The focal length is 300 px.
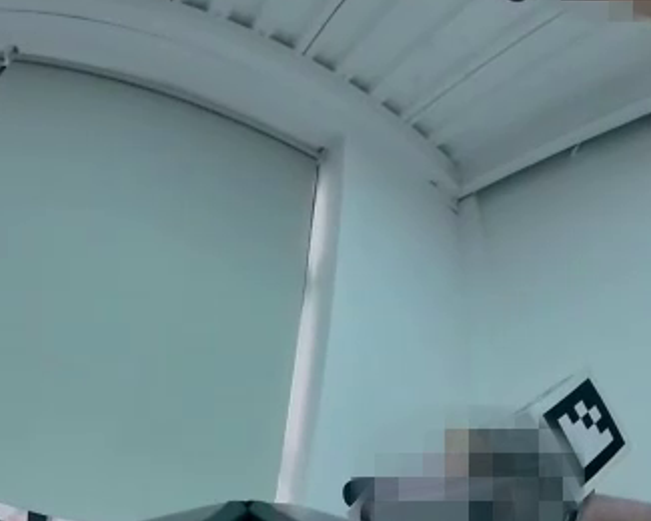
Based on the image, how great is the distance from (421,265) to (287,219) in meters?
0.781

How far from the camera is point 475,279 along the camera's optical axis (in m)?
1.979

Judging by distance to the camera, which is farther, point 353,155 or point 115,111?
point 353,155

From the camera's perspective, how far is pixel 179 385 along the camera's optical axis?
0.940 m

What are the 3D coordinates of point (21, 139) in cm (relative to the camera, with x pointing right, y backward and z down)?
(-122.6, -91.8, -64.4)

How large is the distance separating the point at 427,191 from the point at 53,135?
2092mm

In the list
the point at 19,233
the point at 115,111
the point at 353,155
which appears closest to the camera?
the point at 19,233

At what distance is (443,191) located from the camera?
217.9cm

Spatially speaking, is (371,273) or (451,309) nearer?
(371,273)

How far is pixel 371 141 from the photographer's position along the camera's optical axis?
6.106ft

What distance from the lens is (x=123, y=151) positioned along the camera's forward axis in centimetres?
116.3

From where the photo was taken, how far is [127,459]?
727mm

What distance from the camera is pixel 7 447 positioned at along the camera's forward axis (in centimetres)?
50.5

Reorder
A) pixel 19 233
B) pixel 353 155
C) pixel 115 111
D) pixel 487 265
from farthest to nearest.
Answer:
pixel 487 265, pixel 353 155, pixel 115 111, pixel 19 233

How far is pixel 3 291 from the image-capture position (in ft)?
2.286

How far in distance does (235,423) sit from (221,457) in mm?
147

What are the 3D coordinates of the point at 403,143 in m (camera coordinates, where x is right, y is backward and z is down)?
(0.470, -1.880, -0.698)

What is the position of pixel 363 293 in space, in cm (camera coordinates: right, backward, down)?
(17.3, -139.3, 14.4)

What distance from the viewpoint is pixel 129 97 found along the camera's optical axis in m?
1.286

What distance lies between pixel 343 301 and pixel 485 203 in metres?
1.449

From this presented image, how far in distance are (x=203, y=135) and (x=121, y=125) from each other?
39.0 centimetres

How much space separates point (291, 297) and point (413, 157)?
123.0 cm

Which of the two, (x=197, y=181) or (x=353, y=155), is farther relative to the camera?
(x=353, y=155)
